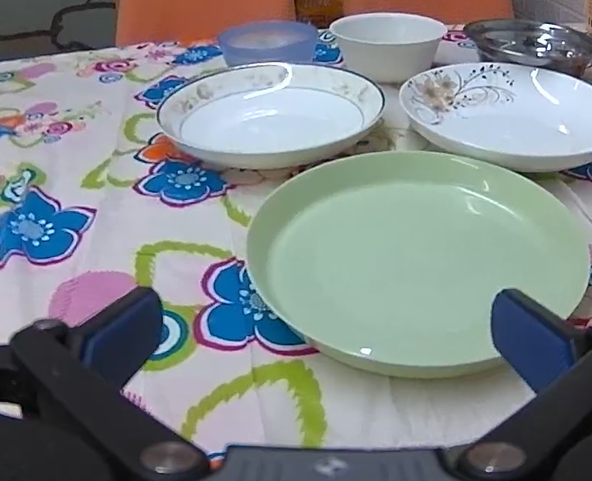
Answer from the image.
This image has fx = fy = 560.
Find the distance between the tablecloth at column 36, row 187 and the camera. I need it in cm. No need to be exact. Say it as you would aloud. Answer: Thirty-eight centimetres
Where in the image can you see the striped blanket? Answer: No striped blanket visible
